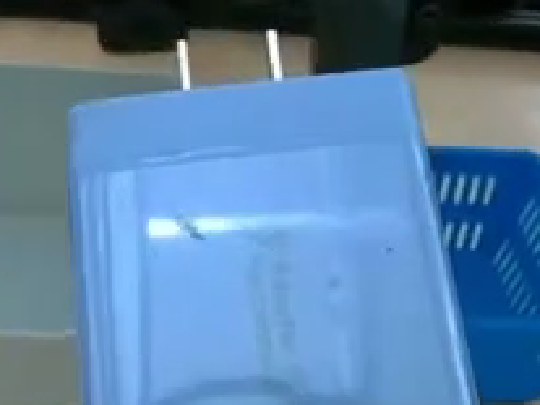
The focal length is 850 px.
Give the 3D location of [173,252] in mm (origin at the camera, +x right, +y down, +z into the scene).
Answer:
(-12, 6, 103)

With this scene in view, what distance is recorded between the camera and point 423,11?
18.0 cm

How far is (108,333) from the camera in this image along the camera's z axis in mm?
99

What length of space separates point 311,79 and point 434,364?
40 millimetres

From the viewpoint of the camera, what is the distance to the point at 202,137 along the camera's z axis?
109 mm

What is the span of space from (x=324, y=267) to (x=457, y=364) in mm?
19

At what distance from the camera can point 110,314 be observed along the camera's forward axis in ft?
0.327

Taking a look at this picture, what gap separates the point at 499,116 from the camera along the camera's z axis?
53.1cm

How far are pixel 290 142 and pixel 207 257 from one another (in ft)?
0.061

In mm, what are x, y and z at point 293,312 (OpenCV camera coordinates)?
(3, 13, 100)

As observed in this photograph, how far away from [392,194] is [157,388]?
37 millimetres

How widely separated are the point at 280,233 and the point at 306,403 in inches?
0.83

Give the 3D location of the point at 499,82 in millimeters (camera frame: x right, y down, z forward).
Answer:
(145, -75, 565)

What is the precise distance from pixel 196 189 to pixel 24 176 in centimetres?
30.3

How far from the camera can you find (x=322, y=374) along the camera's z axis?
9.7cm

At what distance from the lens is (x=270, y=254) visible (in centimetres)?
10.3

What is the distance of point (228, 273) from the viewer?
0.102 m

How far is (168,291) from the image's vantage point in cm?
10.1
